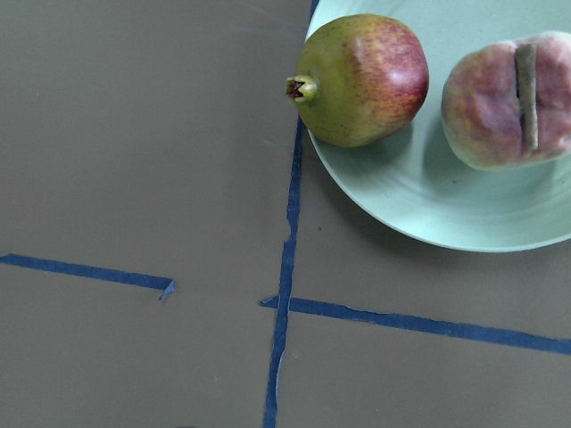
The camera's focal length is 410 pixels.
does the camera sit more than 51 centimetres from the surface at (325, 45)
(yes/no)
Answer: no
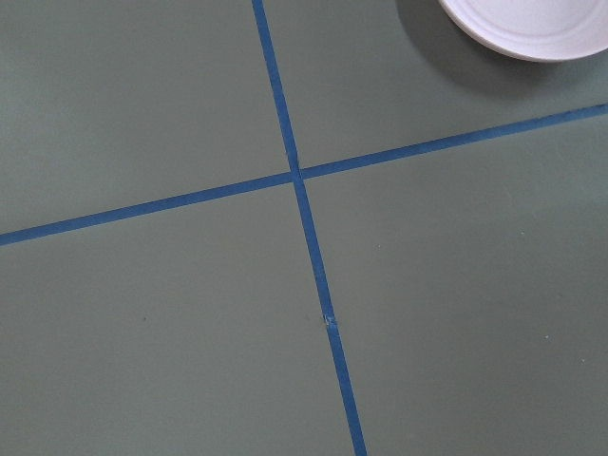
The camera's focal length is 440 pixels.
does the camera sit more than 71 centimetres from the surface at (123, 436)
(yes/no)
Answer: no
